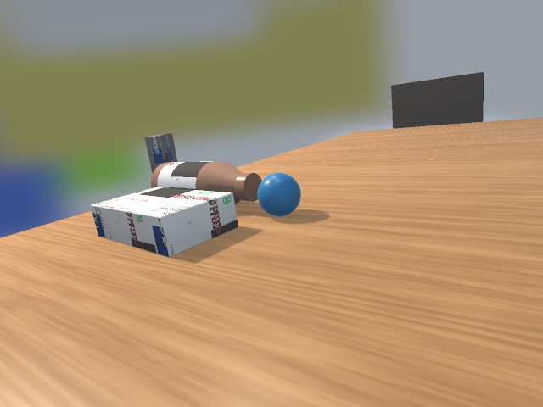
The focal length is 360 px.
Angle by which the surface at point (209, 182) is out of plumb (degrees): 20 degrees
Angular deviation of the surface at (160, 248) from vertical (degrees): 0 degrees
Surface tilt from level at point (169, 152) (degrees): 89 degrees
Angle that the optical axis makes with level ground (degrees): 14 degrees
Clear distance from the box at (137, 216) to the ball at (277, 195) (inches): 1 inch
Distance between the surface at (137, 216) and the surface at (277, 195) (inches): 5 inches
